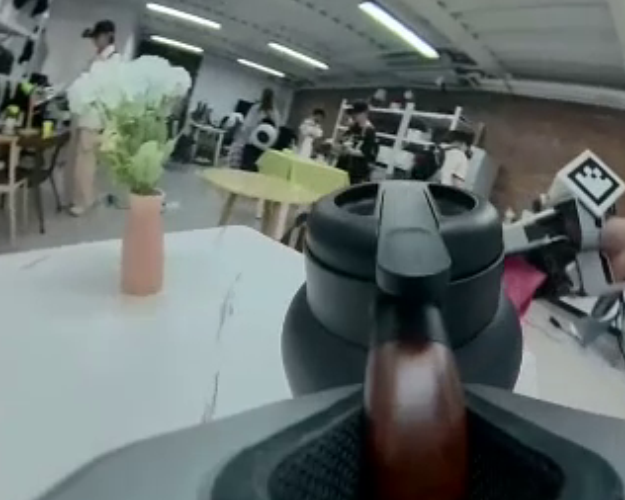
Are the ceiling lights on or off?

The ceiling lights are on.

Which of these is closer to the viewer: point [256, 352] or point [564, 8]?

Point [256, 352] is nearer the lens.

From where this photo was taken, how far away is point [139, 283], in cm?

Estimated at 39.7 cm.

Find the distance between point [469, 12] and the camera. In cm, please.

That's 236.7 cm.

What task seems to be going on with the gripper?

Handling a black kettle

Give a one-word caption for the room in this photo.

Workshop

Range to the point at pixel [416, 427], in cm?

Somewhere near 7.4 cm.

